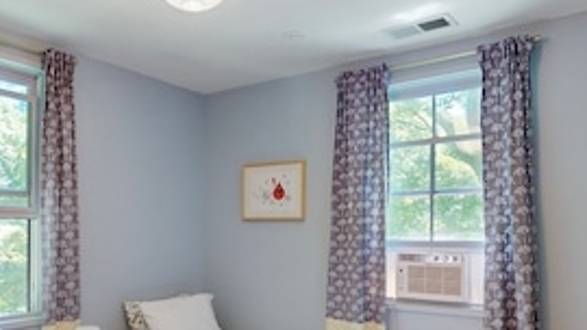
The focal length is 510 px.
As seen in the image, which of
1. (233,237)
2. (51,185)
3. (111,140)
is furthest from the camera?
(233,237)

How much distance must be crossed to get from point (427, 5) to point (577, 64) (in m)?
0.94

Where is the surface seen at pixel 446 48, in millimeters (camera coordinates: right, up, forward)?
(910, 697, 3622)

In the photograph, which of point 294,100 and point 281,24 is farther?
point 294,100

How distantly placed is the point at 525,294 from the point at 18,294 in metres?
3.04

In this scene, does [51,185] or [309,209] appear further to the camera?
[309,209]

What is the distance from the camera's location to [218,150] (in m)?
4.46

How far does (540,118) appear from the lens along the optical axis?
338cm

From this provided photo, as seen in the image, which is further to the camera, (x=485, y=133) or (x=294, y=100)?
(x=294, y=100)

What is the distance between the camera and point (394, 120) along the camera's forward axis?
3.82 metres

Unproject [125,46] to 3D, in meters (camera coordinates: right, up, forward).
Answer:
(-1.14, 0.77, 3.37)

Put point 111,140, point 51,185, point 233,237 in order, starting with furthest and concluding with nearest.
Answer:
1. point 233,237
2. point 111,140
3. point 51,185

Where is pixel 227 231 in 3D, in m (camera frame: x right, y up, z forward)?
(-0.60, -0.58, 4.32)

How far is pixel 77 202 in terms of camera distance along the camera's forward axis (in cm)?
316

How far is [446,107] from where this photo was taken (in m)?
3.71

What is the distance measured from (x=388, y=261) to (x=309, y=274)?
60 cm

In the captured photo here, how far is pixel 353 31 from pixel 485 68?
0.81 metres

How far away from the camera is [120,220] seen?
142 inches

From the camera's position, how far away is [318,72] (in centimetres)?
409

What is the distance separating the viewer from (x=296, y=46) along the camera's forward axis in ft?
11.7

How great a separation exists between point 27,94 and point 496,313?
125 inches

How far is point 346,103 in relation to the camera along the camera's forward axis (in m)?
3.81

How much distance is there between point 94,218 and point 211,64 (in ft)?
4.63
